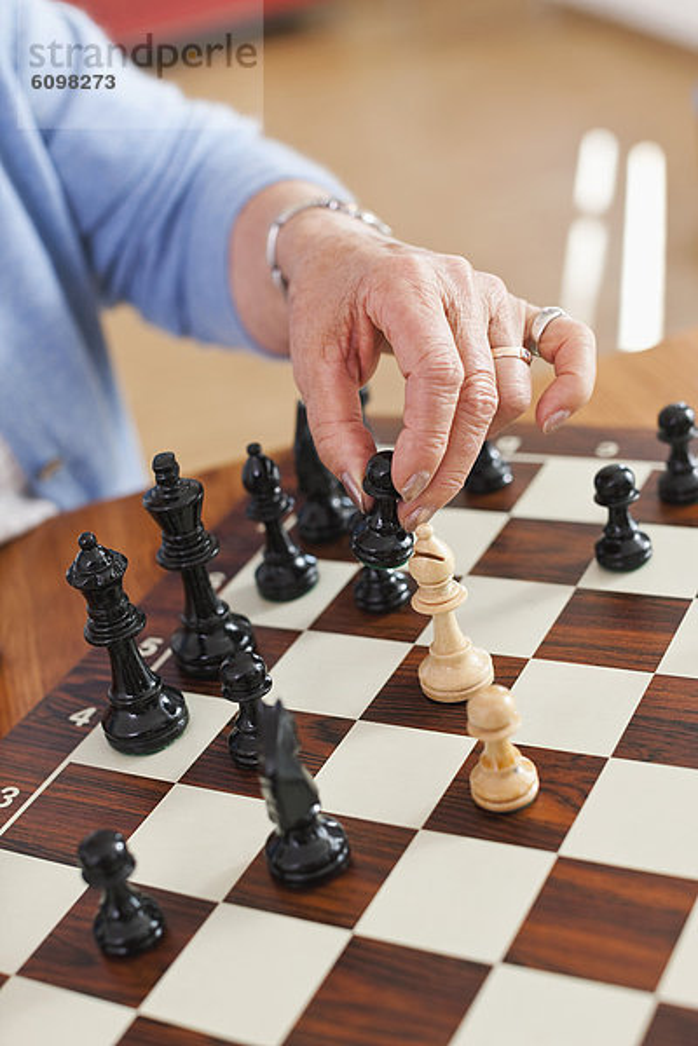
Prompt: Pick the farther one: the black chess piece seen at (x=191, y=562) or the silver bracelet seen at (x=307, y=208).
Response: The silver bracelet

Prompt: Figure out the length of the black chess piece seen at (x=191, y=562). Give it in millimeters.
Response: 85 mm

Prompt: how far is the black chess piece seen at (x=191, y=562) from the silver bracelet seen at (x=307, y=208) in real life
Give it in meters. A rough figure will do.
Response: 0.21 m

